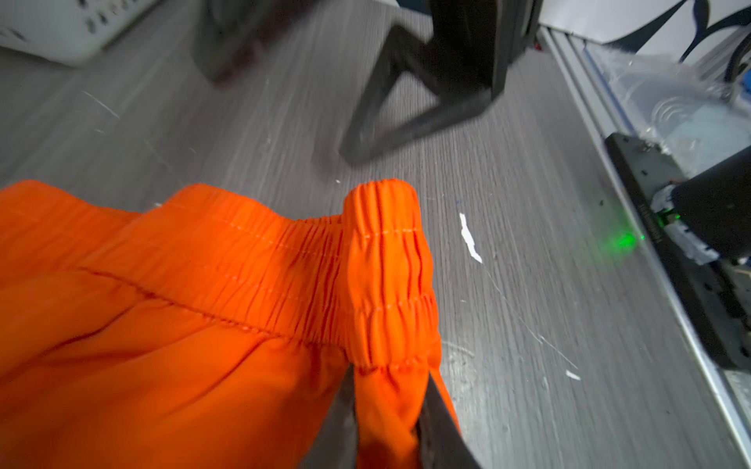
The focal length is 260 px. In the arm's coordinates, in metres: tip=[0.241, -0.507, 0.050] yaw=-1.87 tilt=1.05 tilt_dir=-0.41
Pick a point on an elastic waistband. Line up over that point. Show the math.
Elastic waistband: pixel (381, 260)
Where the gripper would land: (381, 376)
Error right in the picture ≈ -0.007 m
Error up in the picture ≈ 0.027 m
Picture right, in the arm's axes = (cos(yaw), sin(yaw)) = (cos(-1.87), sin(-1.87)) = (-0.295, -0.956)
Picture up, in the arm's axes = (-sin(yaw), cos(yaw)) = (0.956, -0.295)
Move = error right × picture right + error up × picture up = -0.007 × (-0.295, -0.956) + 0.027 × (0.956, -0.295) = (0.028, -0.001) m
Target = tip + move = (0.241, -0.507) + (0.028, -0.001) = (0.269, -0.508) m
Distance to move = √(0.028² + (-0.001)²) = 0.028 m
Already lined up (within 0.02 m)? 0.028 ≥ 0.02, so no
